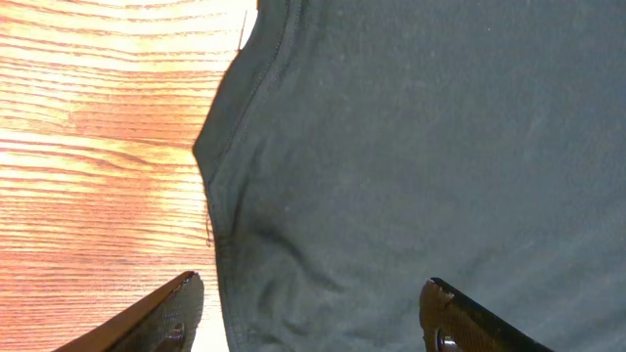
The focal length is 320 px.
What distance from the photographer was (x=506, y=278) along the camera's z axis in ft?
0.909

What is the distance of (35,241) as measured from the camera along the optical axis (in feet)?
0.617

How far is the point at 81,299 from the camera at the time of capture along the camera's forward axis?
19.9cm

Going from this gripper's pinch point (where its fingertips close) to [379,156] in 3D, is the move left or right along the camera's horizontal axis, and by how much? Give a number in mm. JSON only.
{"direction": "right", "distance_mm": 48}

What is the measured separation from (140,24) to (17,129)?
91 mm

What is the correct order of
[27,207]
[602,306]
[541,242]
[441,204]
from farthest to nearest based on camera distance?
[602,306]
[541,242]
[441,204]
[27,207]

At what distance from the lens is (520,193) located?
26.6 cm

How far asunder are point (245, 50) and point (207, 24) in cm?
2.6

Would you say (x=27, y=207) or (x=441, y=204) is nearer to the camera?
(x=27, y=207)

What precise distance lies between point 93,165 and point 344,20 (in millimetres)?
182

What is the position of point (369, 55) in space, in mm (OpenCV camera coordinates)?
(37, -83, 217)

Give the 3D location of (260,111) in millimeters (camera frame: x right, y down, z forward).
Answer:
(-35, -42, 206)

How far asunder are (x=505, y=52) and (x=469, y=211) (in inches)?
4.97

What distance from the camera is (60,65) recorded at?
0.177 meters

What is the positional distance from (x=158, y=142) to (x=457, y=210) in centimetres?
22.4

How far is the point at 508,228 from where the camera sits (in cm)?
26.9

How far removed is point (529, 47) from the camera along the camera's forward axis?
0.245 metres

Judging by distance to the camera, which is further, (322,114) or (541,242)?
(541,242)

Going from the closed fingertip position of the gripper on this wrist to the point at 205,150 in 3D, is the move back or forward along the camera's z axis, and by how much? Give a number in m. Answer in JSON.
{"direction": "forward", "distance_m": 0.107}

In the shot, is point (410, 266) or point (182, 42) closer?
point (182, 42)

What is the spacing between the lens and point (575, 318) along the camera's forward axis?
1.003 ft

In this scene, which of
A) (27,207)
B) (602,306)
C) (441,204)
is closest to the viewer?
(27,207)

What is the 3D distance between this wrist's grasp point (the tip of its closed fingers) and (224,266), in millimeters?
139

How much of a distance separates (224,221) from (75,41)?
0.439 ft

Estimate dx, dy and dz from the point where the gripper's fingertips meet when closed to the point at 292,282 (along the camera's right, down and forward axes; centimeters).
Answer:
(-1.5, 4.3, 13.6)

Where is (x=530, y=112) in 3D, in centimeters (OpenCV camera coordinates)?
(17.5, -5.2, 25.5)

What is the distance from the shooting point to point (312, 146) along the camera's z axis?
218 mm
